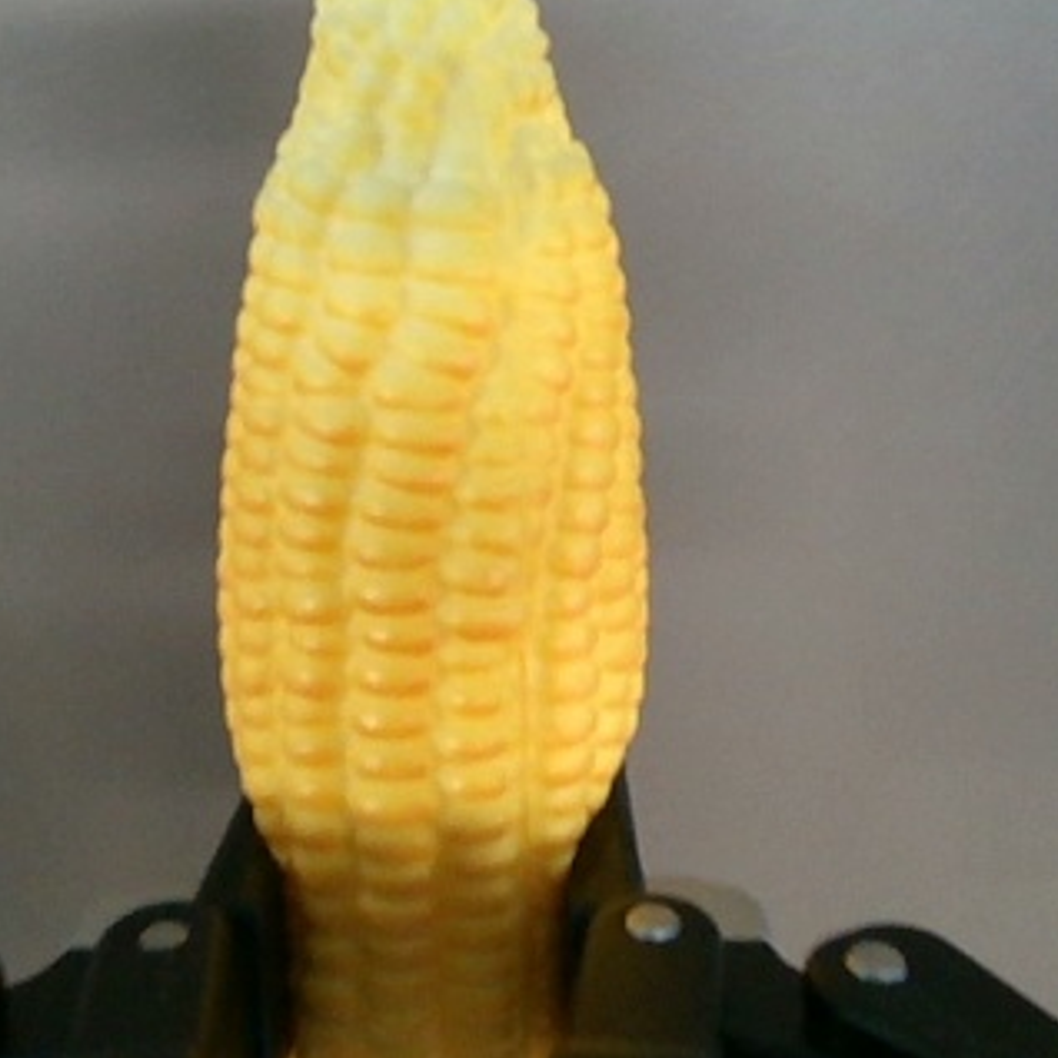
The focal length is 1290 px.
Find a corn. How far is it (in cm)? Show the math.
Pixel: (434, 507)
Edges: (224, 485), (637, 485)
Span in pixels = 637 − 224 = 413 px
Actual span ≈ 3.9 cm
Distance from the camera = focal length × actual span / span in pixels = 1290 × 3.9 / 413 = 12.2 cm
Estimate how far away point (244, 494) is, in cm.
12.2
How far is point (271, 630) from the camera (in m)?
0.12
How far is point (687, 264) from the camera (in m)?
0.26
